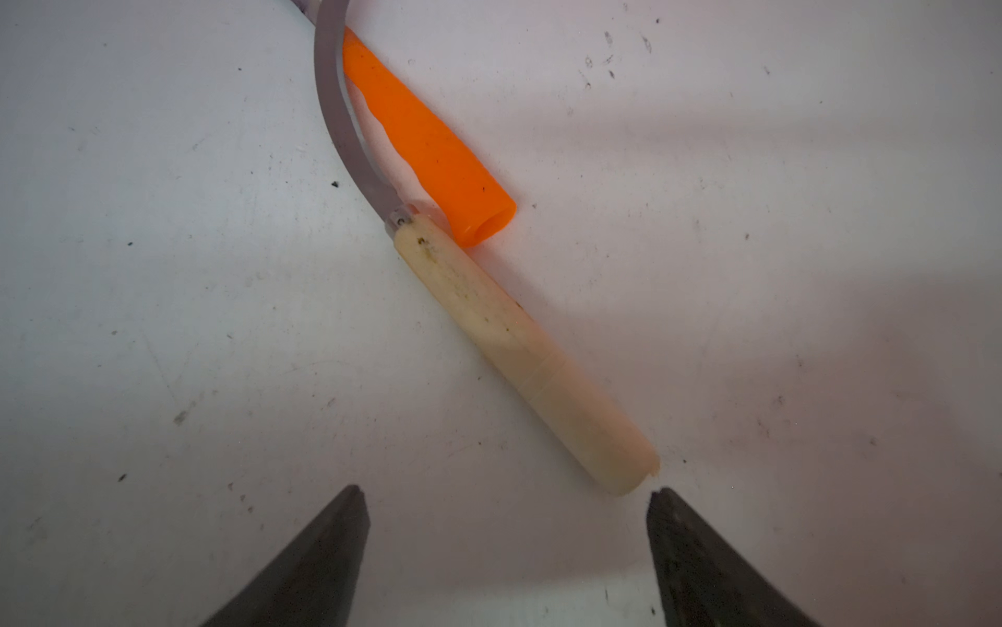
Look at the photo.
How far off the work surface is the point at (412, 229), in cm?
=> It's 1.9 cm up.
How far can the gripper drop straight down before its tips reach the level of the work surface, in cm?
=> The drop is 4.4 cm.
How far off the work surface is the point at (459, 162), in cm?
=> Its height is 1.7 cm.
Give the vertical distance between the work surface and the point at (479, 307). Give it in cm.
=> Its height is 2.0 cm.
